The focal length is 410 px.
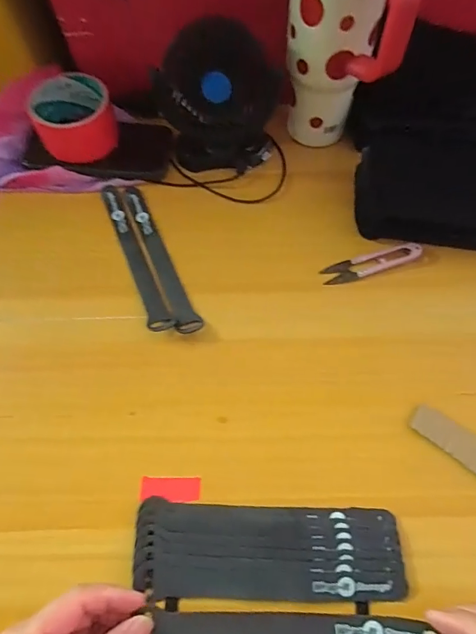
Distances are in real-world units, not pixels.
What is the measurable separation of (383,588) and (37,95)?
22.48 inches

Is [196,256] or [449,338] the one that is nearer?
[449,338]

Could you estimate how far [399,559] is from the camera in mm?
303

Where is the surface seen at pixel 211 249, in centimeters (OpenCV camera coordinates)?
(-2.8, -7.1, 43.2)

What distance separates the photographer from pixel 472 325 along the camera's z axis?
376 millimetres

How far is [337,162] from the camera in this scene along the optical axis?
0.464 m

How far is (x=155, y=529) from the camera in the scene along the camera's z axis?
0.318 metres

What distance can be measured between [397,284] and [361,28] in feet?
0.761

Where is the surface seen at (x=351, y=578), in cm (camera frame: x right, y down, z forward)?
(8.3, 19.2, 29.9)

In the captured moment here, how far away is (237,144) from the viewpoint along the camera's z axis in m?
0.461

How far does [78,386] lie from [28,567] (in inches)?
5.91

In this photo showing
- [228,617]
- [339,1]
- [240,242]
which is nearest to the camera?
[228,617]

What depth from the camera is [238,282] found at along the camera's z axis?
16.43 inches

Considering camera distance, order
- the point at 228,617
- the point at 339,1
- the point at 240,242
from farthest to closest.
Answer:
the point at 240,242 → the point at 339,1 → the point at 228,617

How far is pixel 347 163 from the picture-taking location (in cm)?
46.3

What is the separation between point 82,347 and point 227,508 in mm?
193

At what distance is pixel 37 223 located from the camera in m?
0.473

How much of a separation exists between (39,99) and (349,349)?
430 millimetres

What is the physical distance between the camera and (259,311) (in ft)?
1.324

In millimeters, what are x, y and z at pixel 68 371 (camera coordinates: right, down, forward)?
(-157, 51, 378)

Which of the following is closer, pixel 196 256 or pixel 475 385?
pixel 475 385

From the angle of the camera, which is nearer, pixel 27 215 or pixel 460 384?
pixel 460 384

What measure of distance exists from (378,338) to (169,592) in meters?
0.268
